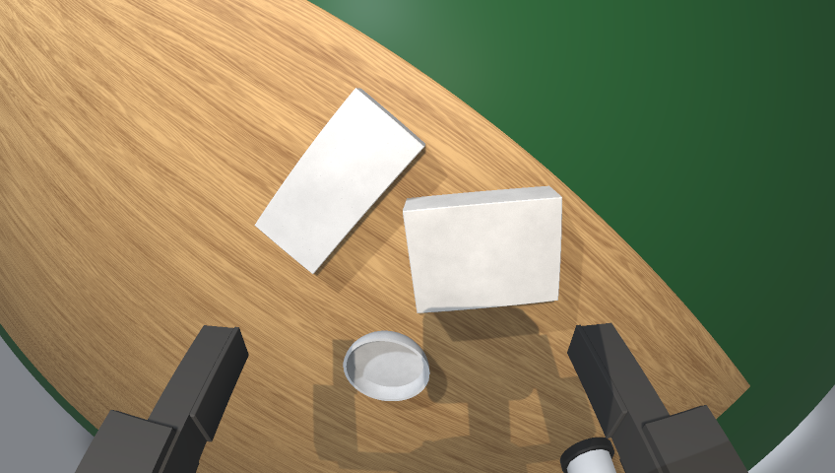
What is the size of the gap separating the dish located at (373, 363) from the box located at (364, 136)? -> 9.1cm
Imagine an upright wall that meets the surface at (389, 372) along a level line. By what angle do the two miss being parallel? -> 90°
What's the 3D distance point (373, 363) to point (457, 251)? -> 18.9cm
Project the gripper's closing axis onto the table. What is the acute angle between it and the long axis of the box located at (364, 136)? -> 49°
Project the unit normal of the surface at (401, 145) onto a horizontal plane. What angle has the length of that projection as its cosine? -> 90°
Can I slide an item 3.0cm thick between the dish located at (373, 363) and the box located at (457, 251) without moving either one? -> yes
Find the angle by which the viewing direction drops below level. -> 68°
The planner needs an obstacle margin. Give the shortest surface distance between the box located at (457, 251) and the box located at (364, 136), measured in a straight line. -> 2.1cm
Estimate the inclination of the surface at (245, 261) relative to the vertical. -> 90°
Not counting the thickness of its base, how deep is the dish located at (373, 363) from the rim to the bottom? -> 1.8cm
